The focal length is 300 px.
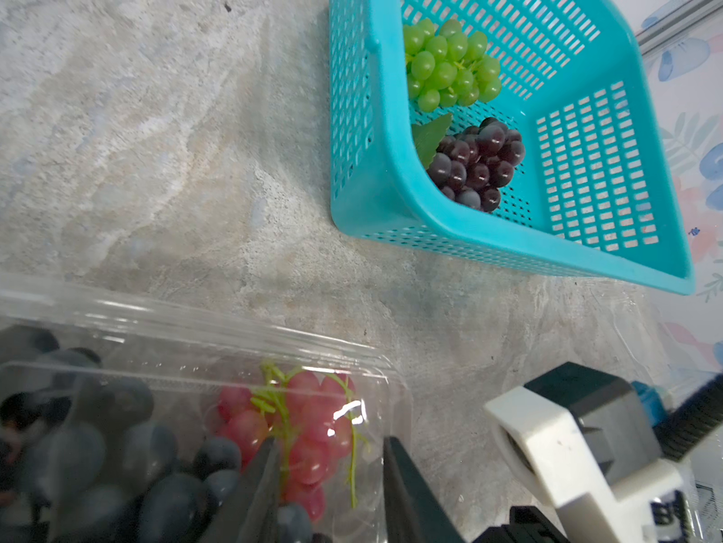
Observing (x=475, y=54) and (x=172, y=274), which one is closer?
(x=172, y=274)

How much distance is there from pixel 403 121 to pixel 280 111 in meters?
0.13

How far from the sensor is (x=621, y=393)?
0.12m

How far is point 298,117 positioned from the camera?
0.692 feet

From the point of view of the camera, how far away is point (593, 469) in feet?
0.37

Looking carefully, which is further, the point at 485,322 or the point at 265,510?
the point at 485,322

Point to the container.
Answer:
(168, 338)

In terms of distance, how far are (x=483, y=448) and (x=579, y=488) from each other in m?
0.16

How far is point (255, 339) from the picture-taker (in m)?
0.17

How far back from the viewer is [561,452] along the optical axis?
0.359 feet

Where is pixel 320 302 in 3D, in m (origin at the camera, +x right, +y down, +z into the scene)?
(-0.028, 0.019, 0.195)

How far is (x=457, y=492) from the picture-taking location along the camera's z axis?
0.23 m

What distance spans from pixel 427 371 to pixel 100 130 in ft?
0.81

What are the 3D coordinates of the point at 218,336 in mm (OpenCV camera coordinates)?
(-76, 33, 154)

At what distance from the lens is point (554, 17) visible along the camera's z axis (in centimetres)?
30.8

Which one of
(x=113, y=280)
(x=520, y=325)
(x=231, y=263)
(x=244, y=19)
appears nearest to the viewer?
(x=113, y=280)

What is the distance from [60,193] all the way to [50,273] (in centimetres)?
3.5

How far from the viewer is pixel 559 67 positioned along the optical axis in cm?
35.5
